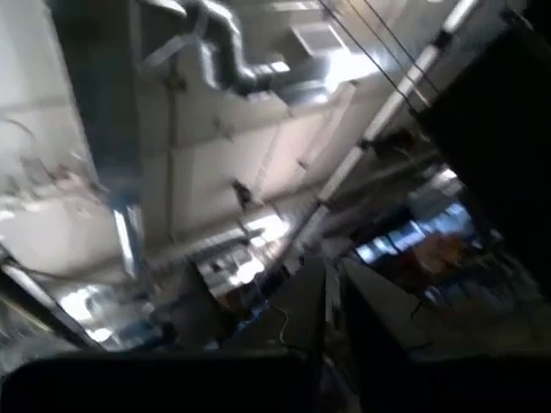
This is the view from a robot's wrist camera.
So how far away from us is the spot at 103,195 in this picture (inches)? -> That's 113 in.
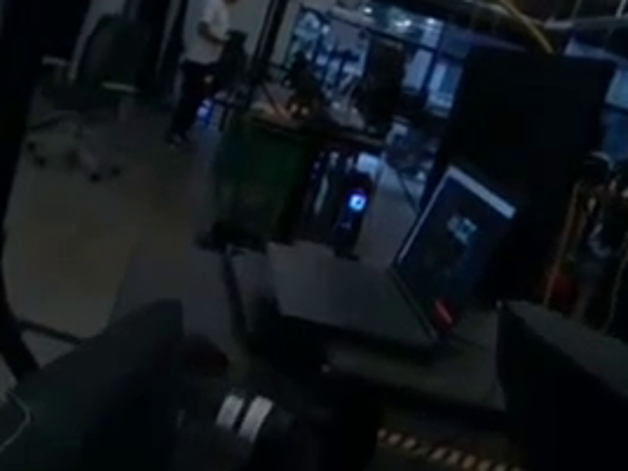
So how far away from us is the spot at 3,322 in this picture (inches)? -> That's 30 in.
